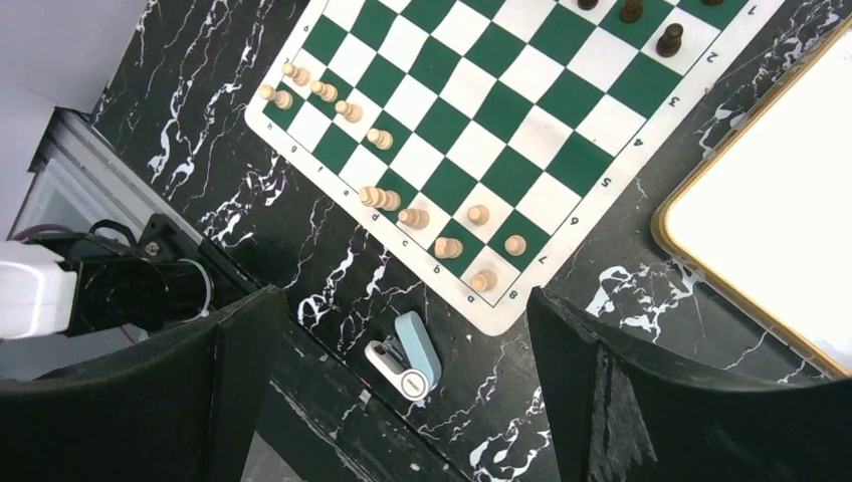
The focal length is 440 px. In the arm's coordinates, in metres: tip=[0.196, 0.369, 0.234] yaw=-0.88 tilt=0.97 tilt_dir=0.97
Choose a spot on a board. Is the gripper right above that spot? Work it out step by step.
Board: pixel (527, 99)
Where the gripper would land: (513, 276)
Error right in the picture ≈ 0.014 m
Error up in the picture ≈ 0.140 m
Picture right, in the arm's axes = (cos(yaw), sin(yaw)) = (cos(-0.88), sin(-0.88)) = (0.637, -0.771)
Picture up, in the arm's axes = (-sin(yaw), cos(yaw)) = (0.771, 0.637)
Move = error right × picture right + error up × picture up = 0.014 × (0.637, -0.771) + 0.140 × (0.771, 0.637) = (0.117, 0.078) m
Goal = tip + move = (0.196, 0.369) + (0.117, 0.078) = (0.313, 0.447) m
Distance to move = √(0.117² + 0.078²) = 0.141 m
Lined up (within 0.02 m)? 0.141 ≥ 0.02, so no
